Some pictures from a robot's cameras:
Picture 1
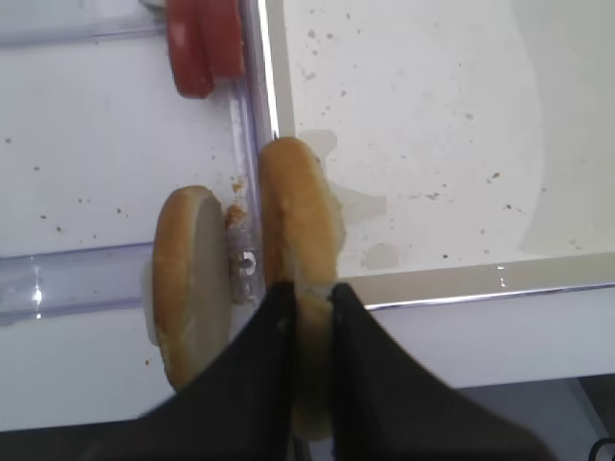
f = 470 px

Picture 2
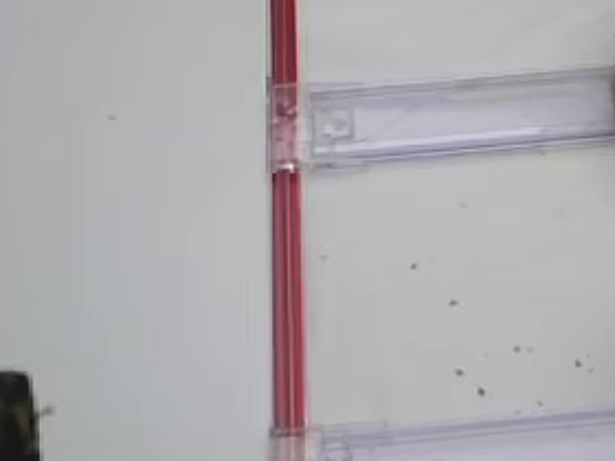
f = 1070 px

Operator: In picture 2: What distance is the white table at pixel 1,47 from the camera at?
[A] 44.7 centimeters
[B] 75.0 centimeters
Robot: [A]
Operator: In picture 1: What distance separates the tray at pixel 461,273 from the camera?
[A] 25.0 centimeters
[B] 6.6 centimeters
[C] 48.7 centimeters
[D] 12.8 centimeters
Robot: [A]
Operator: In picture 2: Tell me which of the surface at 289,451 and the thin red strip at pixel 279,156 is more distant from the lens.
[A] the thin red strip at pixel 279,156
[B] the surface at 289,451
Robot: [A]
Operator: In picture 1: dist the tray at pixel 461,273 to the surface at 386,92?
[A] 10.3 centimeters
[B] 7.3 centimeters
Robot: [A]
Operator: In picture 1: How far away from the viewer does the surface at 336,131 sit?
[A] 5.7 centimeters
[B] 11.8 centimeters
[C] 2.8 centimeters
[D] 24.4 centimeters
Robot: [D]
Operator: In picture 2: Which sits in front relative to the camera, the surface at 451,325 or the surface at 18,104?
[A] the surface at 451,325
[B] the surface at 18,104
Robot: [A]
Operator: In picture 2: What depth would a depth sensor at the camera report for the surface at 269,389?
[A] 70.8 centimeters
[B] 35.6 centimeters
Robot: [B]
